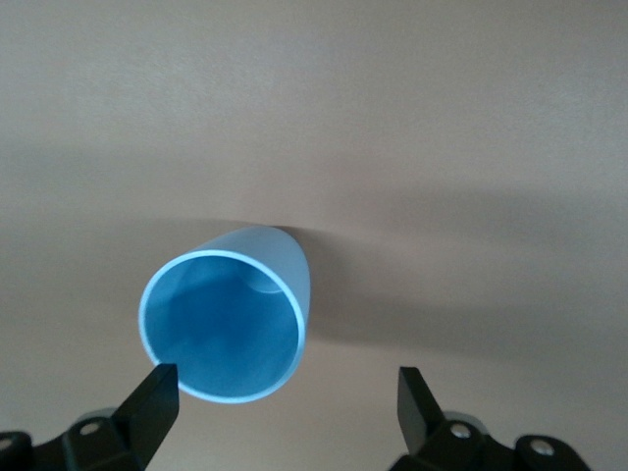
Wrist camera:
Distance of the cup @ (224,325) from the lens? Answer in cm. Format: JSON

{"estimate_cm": 23.4}

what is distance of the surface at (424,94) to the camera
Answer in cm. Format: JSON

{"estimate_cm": 23.9}

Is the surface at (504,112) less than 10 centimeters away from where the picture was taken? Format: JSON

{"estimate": false}

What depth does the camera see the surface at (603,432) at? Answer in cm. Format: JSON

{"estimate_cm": 28.3}

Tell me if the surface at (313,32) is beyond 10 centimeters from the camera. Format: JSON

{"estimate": true}

